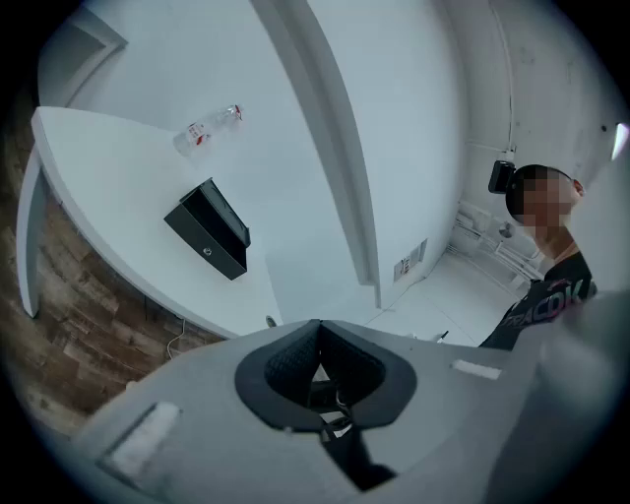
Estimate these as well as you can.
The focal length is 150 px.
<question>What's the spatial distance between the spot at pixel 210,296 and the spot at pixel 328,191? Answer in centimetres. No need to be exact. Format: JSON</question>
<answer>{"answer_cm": 77}</answer>
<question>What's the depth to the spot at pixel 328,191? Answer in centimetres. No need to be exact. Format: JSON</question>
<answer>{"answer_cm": 83}</answer>
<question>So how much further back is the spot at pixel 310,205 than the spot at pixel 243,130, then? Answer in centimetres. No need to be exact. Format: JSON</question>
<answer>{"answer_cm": 34}</answer>
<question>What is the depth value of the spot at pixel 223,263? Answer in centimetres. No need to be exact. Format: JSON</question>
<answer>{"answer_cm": 34}</answer>
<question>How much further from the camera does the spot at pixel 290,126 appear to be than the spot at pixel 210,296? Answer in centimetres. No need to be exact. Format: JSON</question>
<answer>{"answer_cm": 30}</answer>
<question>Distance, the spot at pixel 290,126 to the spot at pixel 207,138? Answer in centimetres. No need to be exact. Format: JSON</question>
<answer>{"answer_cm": 36}</answer>
